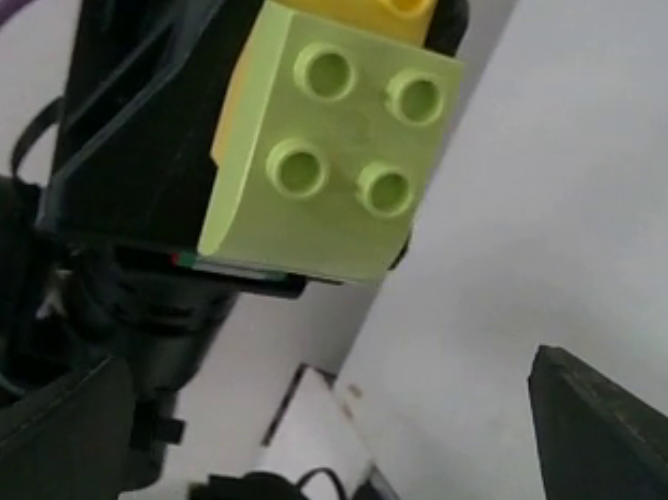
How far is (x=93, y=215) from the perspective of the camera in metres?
0.193

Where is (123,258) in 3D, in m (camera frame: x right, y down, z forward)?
(-0.061, 0.003, 0.250)

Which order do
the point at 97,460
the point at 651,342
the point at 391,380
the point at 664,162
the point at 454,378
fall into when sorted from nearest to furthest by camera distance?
1. the point at 97,460
2. the point at 651,342
3. the point at 664,162
4. the point at 454,378
5. the point at 391,380

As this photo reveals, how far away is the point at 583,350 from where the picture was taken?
478mm

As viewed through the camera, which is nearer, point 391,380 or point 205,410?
point 391,380

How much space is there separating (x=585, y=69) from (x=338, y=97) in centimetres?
50.2

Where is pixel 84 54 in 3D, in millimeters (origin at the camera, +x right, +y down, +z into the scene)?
(-64, -50, 219)

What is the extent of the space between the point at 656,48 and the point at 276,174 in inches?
18.15

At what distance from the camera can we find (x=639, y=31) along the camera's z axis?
55.2cm

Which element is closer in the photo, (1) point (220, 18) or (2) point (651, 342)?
(1) point (220, 18)

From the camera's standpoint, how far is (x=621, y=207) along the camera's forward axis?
1.632 ft

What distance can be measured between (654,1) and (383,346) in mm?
335

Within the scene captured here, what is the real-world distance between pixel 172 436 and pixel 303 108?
0.810ft

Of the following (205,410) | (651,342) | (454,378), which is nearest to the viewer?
(651,342)

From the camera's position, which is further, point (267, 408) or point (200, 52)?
point (267, 408)

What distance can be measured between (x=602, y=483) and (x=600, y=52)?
52.8 cm

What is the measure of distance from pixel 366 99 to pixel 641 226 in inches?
14.94

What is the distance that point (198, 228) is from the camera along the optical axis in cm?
19.7

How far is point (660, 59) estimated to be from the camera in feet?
1.702

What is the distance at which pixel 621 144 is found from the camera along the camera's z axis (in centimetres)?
52.1

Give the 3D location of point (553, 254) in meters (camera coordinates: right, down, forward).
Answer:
(0.141, 0.003, 0.543)

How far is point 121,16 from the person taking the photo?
214mm

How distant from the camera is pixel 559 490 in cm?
12.9
